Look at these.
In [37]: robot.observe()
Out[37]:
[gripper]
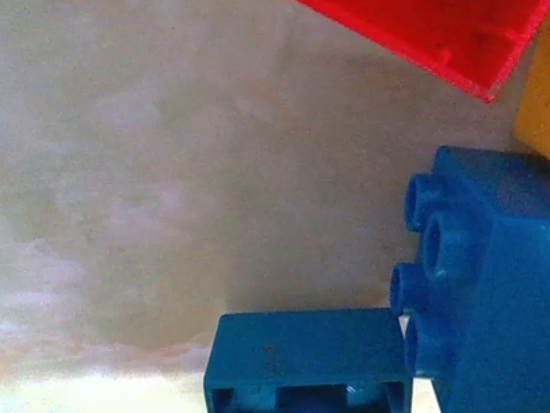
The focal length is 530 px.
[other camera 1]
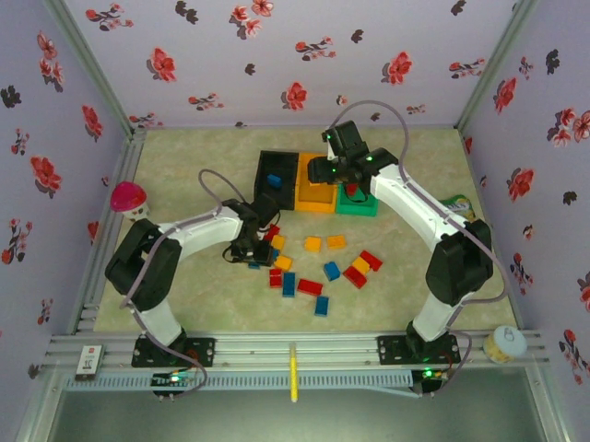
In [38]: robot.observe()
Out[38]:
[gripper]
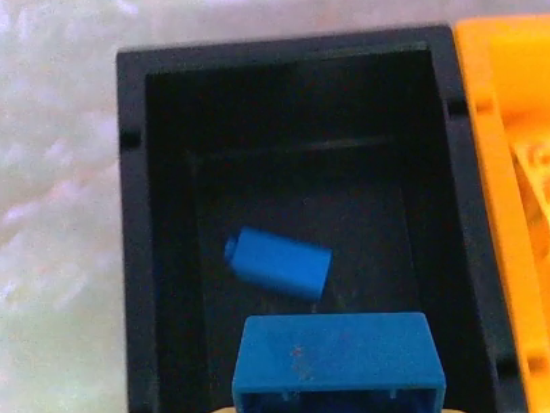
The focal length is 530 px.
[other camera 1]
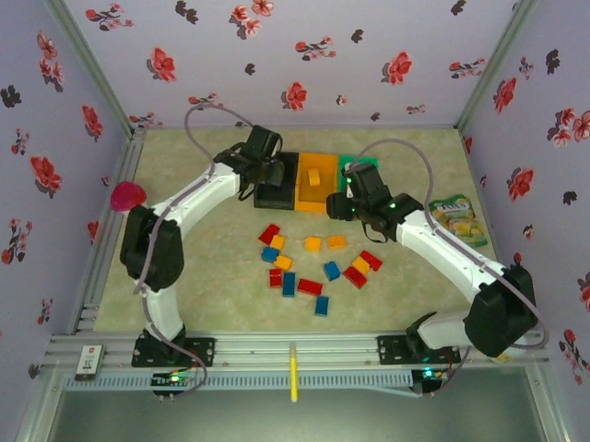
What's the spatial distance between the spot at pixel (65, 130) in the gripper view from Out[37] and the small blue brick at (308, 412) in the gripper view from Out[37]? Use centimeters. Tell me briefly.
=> ~6.0 cm
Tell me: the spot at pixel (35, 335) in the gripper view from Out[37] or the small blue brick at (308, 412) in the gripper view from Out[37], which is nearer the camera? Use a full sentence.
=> The small blue brick at (308, 412) in the gripper view from Out[37] is nearer the lens.
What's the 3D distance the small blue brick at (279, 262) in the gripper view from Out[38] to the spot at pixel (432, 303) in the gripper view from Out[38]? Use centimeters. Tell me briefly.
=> 6.7 cm or so.
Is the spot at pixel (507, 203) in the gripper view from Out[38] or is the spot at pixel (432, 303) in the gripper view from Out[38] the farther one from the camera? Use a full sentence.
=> The spot at pixel (432, 303) in the gripper view from Out[38] is more distant.
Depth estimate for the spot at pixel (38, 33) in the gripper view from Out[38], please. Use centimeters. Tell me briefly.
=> That's 29.1 cm.
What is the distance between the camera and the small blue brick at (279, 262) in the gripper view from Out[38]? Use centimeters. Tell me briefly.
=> 21.4 cm, roughly.
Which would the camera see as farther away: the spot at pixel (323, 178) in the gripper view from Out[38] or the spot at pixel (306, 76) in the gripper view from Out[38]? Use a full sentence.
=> The spot at pixel (323, 178) in the gripper view from Out[38] is more distant.
